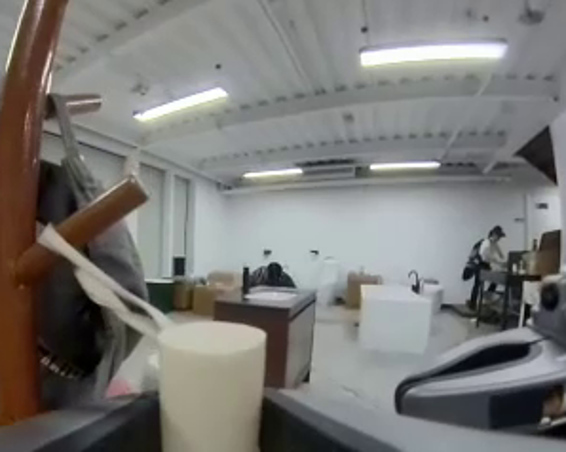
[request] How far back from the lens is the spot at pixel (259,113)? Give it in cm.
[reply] 359.0 cm
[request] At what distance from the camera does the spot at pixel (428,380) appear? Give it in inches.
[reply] 5.9 in
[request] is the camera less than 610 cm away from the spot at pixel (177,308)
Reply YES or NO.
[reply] YES
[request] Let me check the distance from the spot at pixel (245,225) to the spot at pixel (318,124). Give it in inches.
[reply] 100.9 in
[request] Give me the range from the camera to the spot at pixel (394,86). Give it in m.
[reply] 3.147 m
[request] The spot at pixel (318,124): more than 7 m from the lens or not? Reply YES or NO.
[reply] NO
